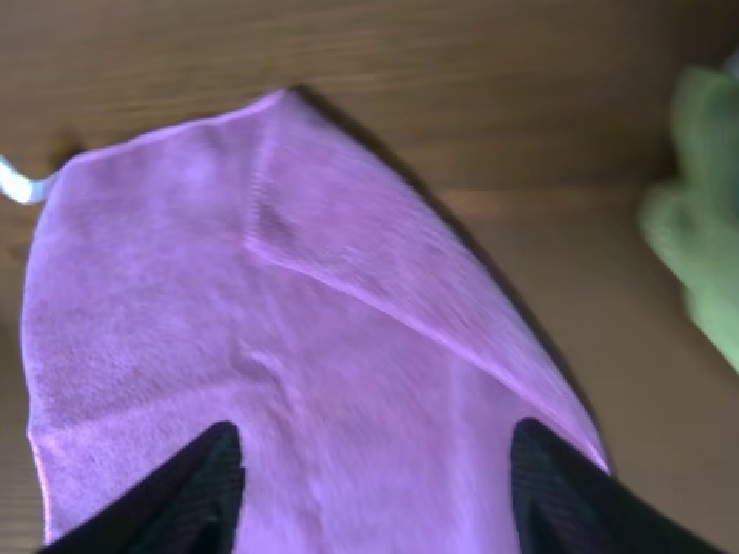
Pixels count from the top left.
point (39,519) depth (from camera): 0.270 meters
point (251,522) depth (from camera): 0.251 meters
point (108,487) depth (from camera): 0.265 meters
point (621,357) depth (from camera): 0.231 meters
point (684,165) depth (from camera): 0.235 meters
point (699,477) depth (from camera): 0.221 meters
